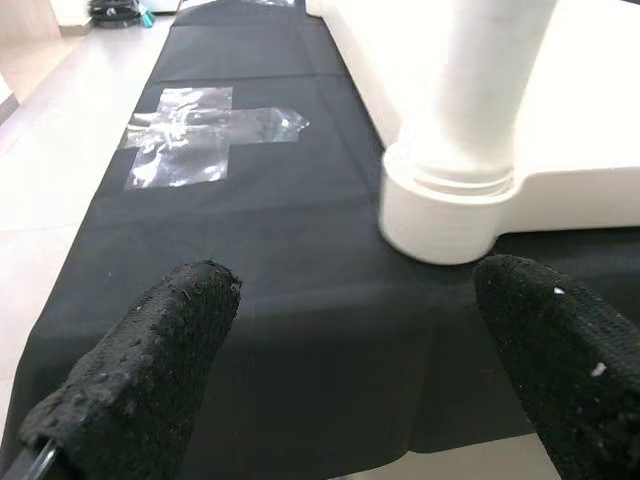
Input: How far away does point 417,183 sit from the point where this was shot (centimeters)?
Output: Point 417,183 has a depth from the camera of 17.9 centimeters.
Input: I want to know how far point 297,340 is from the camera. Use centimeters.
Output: Point 297,340 sits 17.2 centimeters from the camera.
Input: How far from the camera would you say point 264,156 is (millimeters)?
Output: Point 264,156 appears at a camera distance of 263 millimeters.
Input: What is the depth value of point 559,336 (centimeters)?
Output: The z-distance from the camera to point 559,336 is 7.0 centimeters.
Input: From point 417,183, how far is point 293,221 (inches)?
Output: In the real scene, point 417,183 and point 293,221 are separated by 2.6 inches, point to point.
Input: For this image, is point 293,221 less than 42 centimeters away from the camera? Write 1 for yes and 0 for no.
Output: 1
